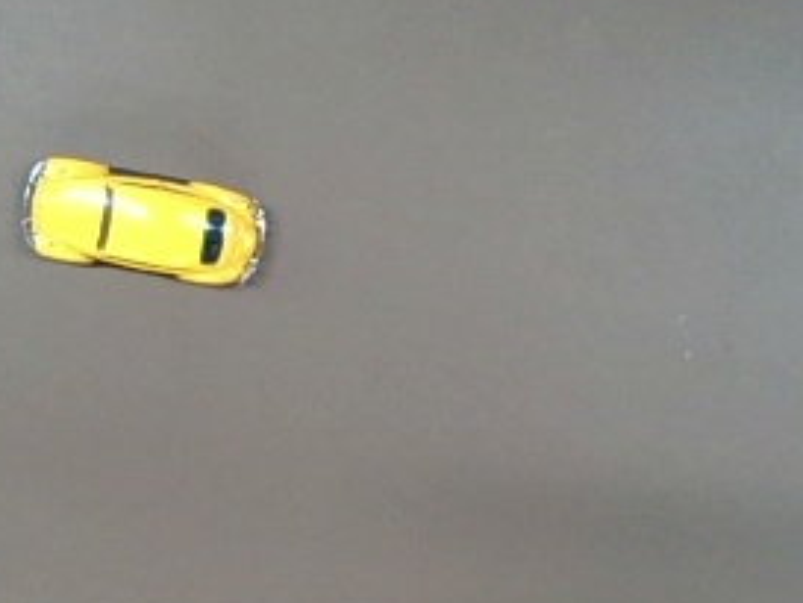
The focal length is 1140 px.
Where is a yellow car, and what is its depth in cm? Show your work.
Location: (89, 210)
Edge pixels: (25, 202), (263, 242)
Size in pixels = sqrt((263 - 25)^2 + (242 - 202)^2) = 241 px
Actual size ≈ 11.1 cm
Distance = focal length * actual size / size in pixels = 1140 * 11.1 / 241 = 52.5 cm
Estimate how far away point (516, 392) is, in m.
0.572
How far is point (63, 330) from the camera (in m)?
0.562
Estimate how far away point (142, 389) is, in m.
0.569
